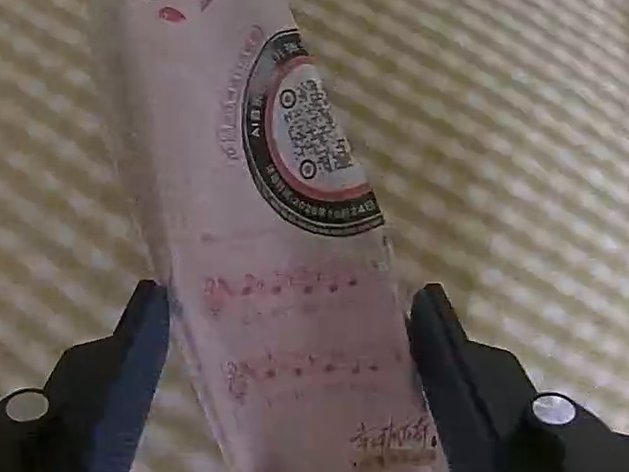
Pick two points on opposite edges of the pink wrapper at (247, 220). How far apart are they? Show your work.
Actual size ≈ 4.2 cm
Edge pixels: (151, 251), (369, 183)
Size in pixels = √((369 − 151)² + (251 − 183)²) = 228 px
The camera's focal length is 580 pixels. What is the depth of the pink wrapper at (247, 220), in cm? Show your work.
Depth = focal length × actual size ÷ size in pixels = 580 × 4.2 ÷ 228 = 10.7 cm
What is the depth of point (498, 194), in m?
0.142
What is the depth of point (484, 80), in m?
0.156
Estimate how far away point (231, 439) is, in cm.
9.4
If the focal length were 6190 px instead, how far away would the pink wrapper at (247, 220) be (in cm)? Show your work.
Depth = focal length × actual size ÷ size in pixels = 6190 × 4.2 ÷ 228 = 114.0 cm
